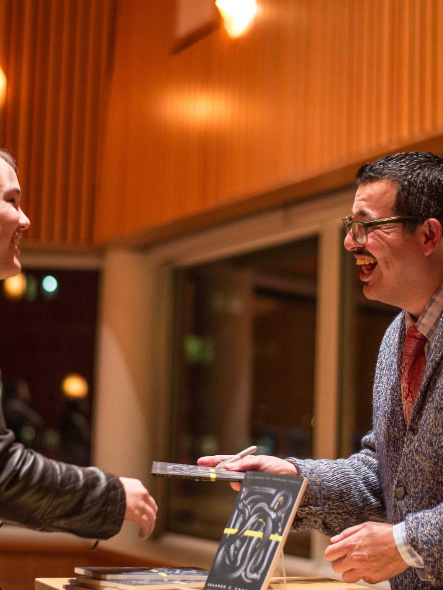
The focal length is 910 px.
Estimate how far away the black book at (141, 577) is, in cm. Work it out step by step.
Edge pixels: (76, 575), (208, 575)
Actual span: about 30.3 cm
Span in the image = 208 - 76 = 132 px
Depth = focal length * actual span / span in the image = 910 * 30.3 / 132 = 208.9 cm
